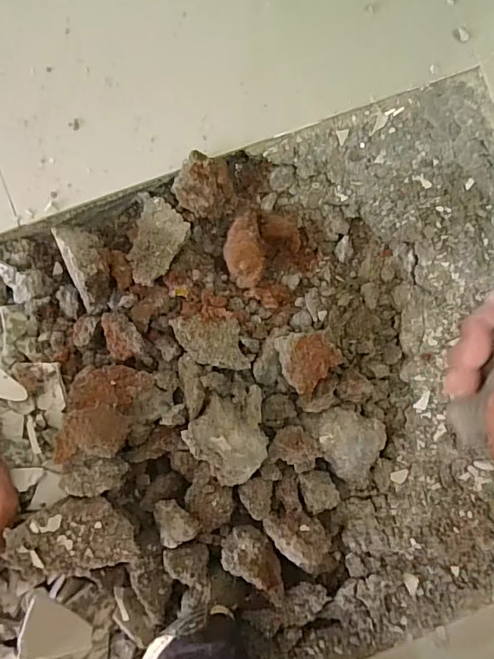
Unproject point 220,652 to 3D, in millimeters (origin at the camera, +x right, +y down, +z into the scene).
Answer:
(-27, 334, 490)

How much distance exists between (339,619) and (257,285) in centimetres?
39.5

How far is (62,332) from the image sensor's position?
1.871 feet

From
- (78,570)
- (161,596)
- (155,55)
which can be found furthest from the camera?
(155,55)

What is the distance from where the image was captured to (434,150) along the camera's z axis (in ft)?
1.93

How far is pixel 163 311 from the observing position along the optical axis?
0.55 m

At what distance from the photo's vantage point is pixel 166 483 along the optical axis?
53.0 centimetres

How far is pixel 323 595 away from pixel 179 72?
0.63m

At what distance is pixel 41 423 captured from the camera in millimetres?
522

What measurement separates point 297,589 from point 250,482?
13.2 centimetres

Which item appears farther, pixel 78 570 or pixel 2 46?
pixel 2 46

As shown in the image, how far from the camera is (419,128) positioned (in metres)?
0.59

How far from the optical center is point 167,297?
55.2cm

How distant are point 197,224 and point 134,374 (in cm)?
19.9

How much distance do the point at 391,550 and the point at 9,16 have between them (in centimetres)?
77.7

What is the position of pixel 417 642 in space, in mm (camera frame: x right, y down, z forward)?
(193, 354, 535)

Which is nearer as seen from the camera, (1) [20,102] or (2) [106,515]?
(2) [106,515]

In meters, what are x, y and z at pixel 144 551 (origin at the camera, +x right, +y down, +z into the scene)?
(-0.110, 0.236, 0.505)

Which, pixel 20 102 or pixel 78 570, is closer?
pixel 78 570

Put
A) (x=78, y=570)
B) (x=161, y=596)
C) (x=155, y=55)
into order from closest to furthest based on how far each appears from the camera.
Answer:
(x=78, y=570) → (x=161, y=596) → (x=155, y=55)

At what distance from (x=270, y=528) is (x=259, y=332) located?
0.22 meters

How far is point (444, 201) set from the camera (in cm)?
58.6

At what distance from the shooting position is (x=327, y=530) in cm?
55.9
